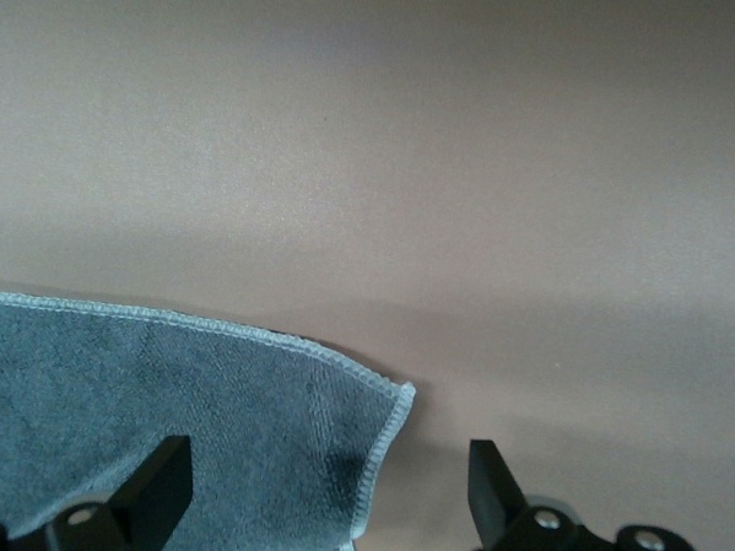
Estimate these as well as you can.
alignment move for the towel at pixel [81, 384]?
Answer:
Left by 0.117 meters; up by 0.005 meters.
Compute the distance along the gripper's forward axis from the finger tips to the towel.
Answer:
0.050 meters.
